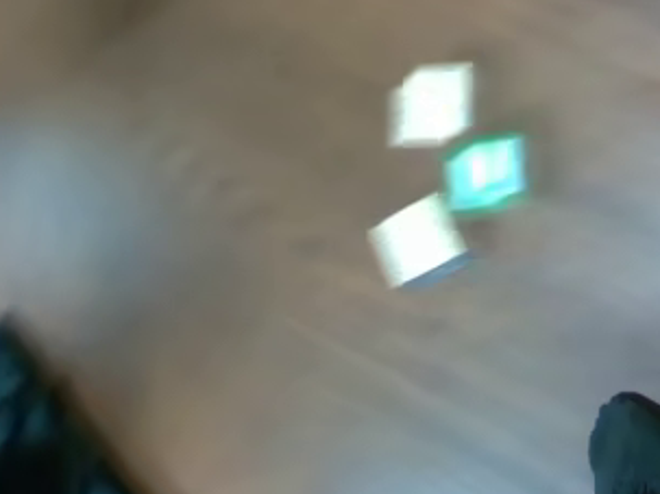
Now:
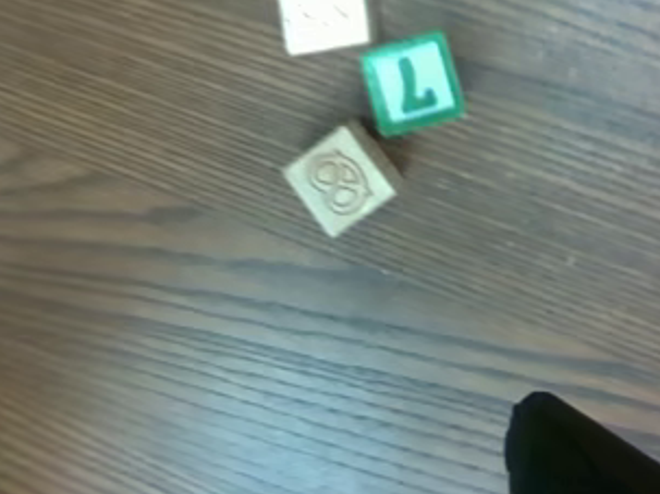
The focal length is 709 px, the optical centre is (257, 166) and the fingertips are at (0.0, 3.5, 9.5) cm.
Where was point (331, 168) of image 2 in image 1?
[410, 226]
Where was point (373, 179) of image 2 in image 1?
[439, 240]
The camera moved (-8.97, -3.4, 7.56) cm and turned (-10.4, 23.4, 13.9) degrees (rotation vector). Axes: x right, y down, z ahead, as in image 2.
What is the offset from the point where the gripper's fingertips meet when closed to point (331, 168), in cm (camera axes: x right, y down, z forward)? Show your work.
Match in image 1: (410, 226)
Lens distortion: small
Without the rotation = (410, 226) rotated by (10.4, -23.4, -13.9) degrees = (112, 93)
Parallax in x = 112 - 331 = -219 px
Pixels from centre = 112 - 257 = -145 px
Depth = (focal length * move right - pixels from centre * move ahead) / parallax = (709 * (-8.97) - (-145) * 7.56) / (-219) = (-6359.73 - (-1096.2)) / (-219) = -5263.53 / (-219) = 24.0 cm
Right of the camera = (x - centre x) * depth / focal length = (331 - 257) * 24.0 / 709 = 2.5 cm
Down from the camera = (y - centre y) * depth / focal length = (168 - 166) * 24.0 / 709 = 0.1 cm
From the fingertips = (right, down, depth) - fingertips = (2.5, 0.1, 24.0) - (0.0, 3.5, 9.5) = (2.5, -3.4, 14.5) cm
Is that point where the fingertips would close? no
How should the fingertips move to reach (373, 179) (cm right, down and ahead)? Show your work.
Match in image 1: (439, 240)
Lens distortion: small
Without the rotation = (439, 240) rotated by (10.4, -23.4, -13.9) degrees = (143, 100)
Parallax in x = 143 - 373 = -230 px
Pixels from centre = 143 - 257 = -114 px
Depth = (focal length * move right - pixels from centre * move ahead) / parallax = (709 * (-8.97) - (-114) * 7.56) / (-230) = (-6359.73 - (-861.84)) / (-230) = -5497.89 / (-230) = 23.9 cm
Right of the camera = (x - centre x) * depth / focal length = (373 - 257) * 23.9 / 709 = 3.9 cm
Down from the camera = (y - centre y) * depth / focal length = (179 - 166) * 23.9 / 709 = 0.4 cm
From the fingertips = (right, down, depth) - fingertips = (3.9, 0.4, 23.9) - (0.0, 3.5, 9.5) = (3.9, -3.1, 14.4) cm
Is that point where the fingertips would close? no
